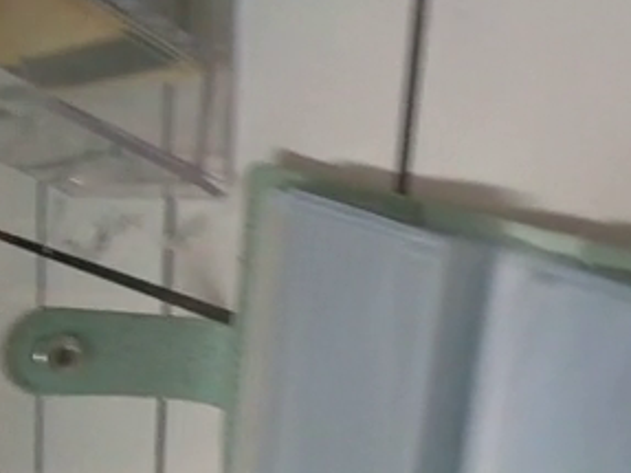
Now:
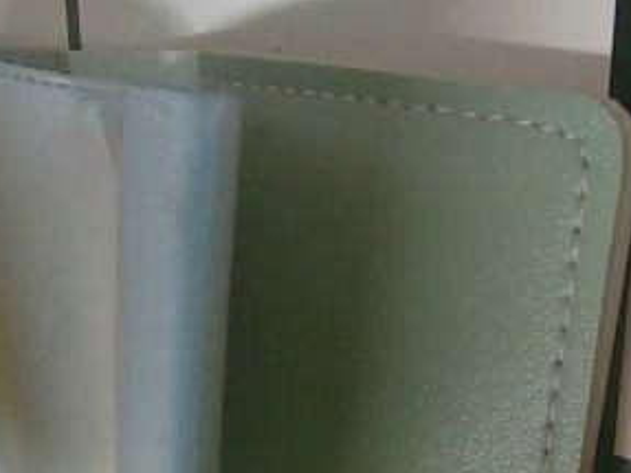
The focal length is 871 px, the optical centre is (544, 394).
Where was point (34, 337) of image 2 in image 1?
[347, 398]
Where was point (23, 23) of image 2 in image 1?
[356, 152]
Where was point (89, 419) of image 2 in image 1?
[394, 467]
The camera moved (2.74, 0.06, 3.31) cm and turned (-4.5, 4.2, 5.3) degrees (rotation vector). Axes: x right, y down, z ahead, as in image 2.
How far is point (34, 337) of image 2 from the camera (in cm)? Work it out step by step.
Match in image 1: (347, 398)
Lens distortion: small
With the camera's turn undone = (347, 398) rotated by (4.5, -4.2, -5.3) degrees = (276, 351)
Parallax in x = 276 - 34 = 242 px
Pixels from centre = 276 - 544 = -268 px
Depth = (focal length * move right - pixels from centre * move ahead) / parallax = (871 * 2.74 - (-268) * 3.31) / 242 = (2386.54 - (-887.08)) / 242 = 3273.62 / 242 = 13.5 cm
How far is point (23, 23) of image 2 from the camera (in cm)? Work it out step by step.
Match in image 1: (356, 152)
Lens distortion: too large to triangulate
Estimated depth ≈ 13.9 cm
